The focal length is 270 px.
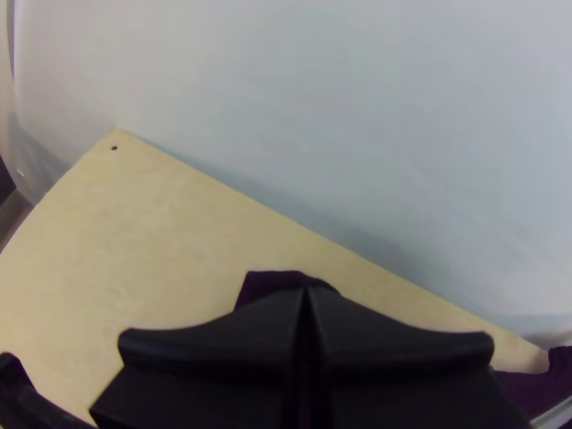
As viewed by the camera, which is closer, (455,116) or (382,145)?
(455,116)

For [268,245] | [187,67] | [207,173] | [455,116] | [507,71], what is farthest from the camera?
[207,173]

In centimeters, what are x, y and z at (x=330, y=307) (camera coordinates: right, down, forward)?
(1.2, 2.5, 7.1)

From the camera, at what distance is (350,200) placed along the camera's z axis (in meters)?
0.249

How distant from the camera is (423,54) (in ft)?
0.452

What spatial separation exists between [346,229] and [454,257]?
128 mm

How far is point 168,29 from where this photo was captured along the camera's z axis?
17.0 cm

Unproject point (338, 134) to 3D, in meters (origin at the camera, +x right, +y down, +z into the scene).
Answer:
(0.040, -0.062, 0.205)

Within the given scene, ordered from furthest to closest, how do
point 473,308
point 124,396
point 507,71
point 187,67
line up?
1. point 473,308
2. point 187,67
3. point 507,71
4. point 124,396

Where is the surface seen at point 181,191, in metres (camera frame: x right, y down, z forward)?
(-0.098, -0.021, 0.244)

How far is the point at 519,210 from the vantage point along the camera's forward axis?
18.9 centimetres

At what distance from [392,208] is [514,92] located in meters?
0.152

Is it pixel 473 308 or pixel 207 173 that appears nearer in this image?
pixel 207 173

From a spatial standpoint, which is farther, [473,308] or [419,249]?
[473,308]

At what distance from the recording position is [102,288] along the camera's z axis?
0.172 m

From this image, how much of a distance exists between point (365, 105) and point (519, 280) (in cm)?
30.1

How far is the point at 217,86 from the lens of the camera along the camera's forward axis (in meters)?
0.202

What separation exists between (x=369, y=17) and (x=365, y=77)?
0.144 feet

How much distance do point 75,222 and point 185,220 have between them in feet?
0.352

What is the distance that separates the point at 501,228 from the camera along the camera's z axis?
211mm

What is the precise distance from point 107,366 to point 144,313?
53 mm

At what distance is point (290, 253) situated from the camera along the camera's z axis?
24.4 cm

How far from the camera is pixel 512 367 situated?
23.6cm
